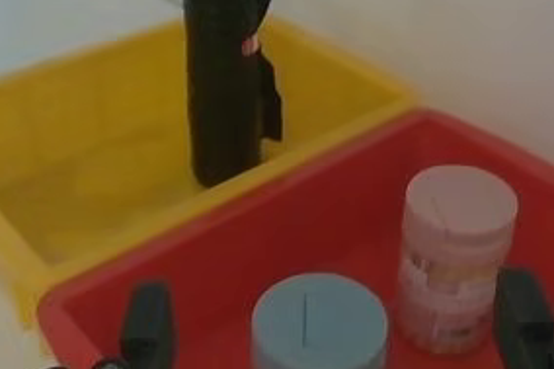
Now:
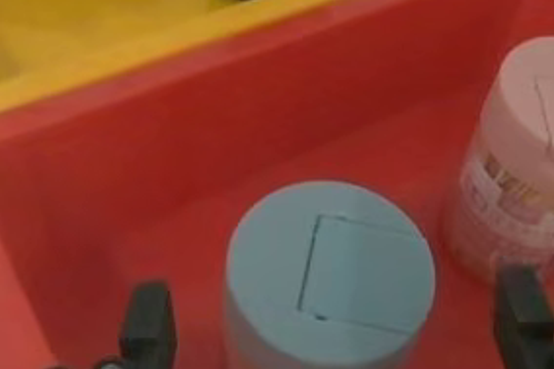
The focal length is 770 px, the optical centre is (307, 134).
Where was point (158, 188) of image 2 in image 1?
[187, 321]
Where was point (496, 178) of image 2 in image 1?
[421, 267]
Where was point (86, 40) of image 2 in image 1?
[110, 235]
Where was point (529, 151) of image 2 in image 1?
[435, 238]
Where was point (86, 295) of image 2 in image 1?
out of view
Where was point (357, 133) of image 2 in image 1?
[323, 267]
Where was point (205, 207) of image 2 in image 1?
[221, 335]
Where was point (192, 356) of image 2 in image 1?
out of view
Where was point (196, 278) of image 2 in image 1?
out of view
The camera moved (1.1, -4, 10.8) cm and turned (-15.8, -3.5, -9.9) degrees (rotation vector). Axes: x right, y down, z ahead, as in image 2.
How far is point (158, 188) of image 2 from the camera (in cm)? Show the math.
Same point in image 1: (187, 321)
Lens distortion: small
With the camera's turn undone = (187, 321) rotated by (15.8, 3.5, 9.9) degrees = (226, 87)
Shift in y = 87 - 188 = -101 px
Pixels from centre = 87 - 134 = -47 px
Depth = (focal length · move down - pixels from centre · move ahead) / shift = (770 · (-4) - (-47) · 10.8) / (-101) = (-3080 - (-507.6)) / (-101) = -2572.4 / (-101) = 25.5 cm
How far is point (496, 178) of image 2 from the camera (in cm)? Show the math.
Same point in image 1: (421, 267)
Lens distortion: small
With the camera's turn undone = (421, 267) rotated by (15.8, 3.5, 9.9) degrees = (462, 76)
Shift in y = 76 - 178 = -102 px
Pixels from centre = 76 - 134 = -58 px
Depth = (focal length · move down - pixels from centre · move ahead) / shift = (770 · (-4) - (-58) · 10.8) / (-102) = (-3080 - (-626.4)) / (-102) = -2453.6 / (-102) = 24.1 cm
